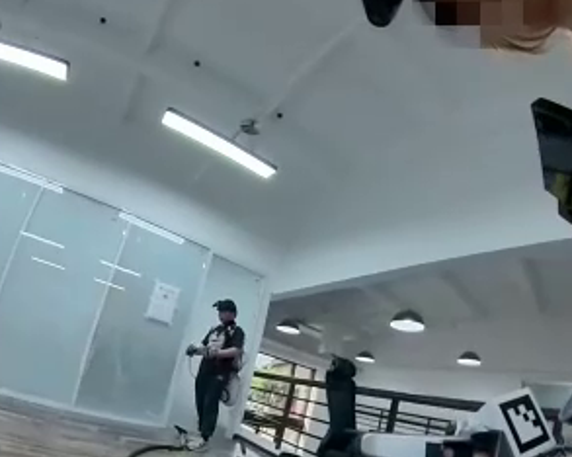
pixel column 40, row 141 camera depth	3.0 m
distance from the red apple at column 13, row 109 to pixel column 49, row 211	not found
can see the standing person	1
